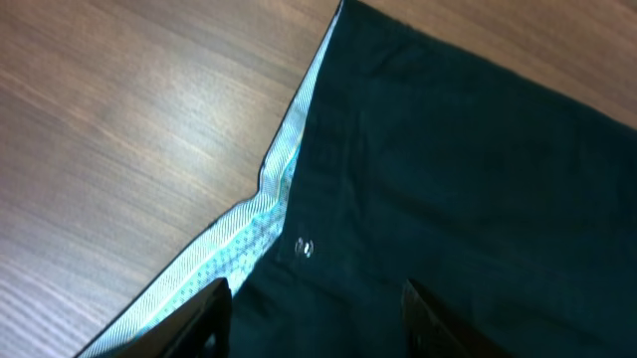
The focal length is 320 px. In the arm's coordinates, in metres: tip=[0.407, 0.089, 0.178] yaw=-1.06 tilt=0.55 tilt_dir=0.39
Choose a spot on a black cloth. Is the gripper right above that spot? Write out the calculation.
Black cloth: at (463, 189)
Where the gripper would land: (302, 236)
Gap right in the image ~ 0.150 m
Gap up in the image ~ 0.044 m
Image right, in the arm's axes = (cos(yaw), sin(yaw)) = (cos(-1.06), sin(-1.06)) = (0.489, -0.872)
Image up, in the arm's axes = (-sin(yaw), cos(yaw)) = (0.872, 0.489)
Move = gap right * image right + gap up * image up = 0.150 * (0.489, -0.872) + 0.044 * (0.872, 0.489) = (0.112, -0.109) m
Goal = tip + move = (0.407, 0.089) + (0.112, -0.109) = (0.519, -0.020) m
Length of the move = sqrt(0.112**2 + (-0.109)**2) = 0.156 m
Lined up (within 0.02 m)? 0.156 >= 0.02, so no
